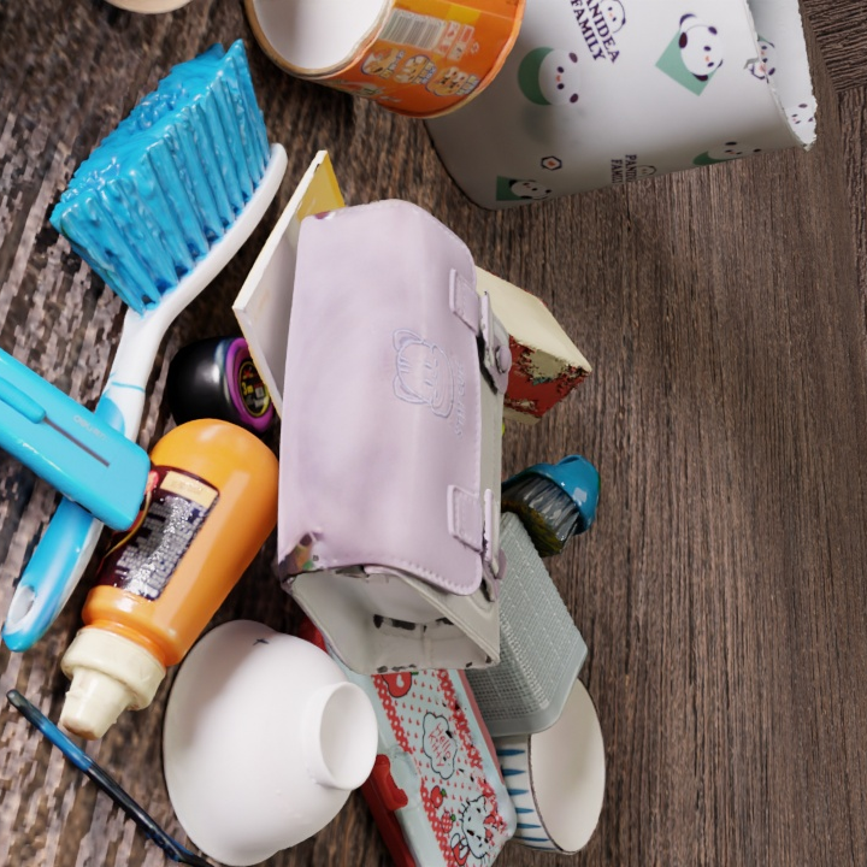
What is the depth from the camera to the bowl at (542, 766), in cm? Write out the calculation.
Opposite edges: (579, 680), (536, 848)
True size parallel to the image plane ≈ 11.6 cm
Size in pixels = √((579 - 536)² + (848 - 680)²) = 173 px
Focal length ≈ 1100 px
Distance = focal length · true size / size in pixels = 1100 · 11.6 / 173 = 73.8 cm
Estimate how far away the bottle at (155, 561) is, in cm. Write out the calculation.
Opposite edges: (236, 425), (98, 738)
True size parallel to the image plane ≈ 15.0 cm
Size in pixels = √((236 - 98)² + (738 - 425)²) = 342 px
Distance = focal length · true size / size in pixels = 1100 · 15.0 / 342 = 48.2 cm
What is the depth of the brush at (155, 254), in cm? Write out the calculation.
Opposite edges: (259, 111), (1, 631)
True size parallel to the image plane ≈ 26.5 cm
Size in pixels = √((259 - 1)² + (631 - 111)²) = 580 px
Distance = focal length · true size / size in pixels = 1100 · 26.5 / 580 = 50.3 cm
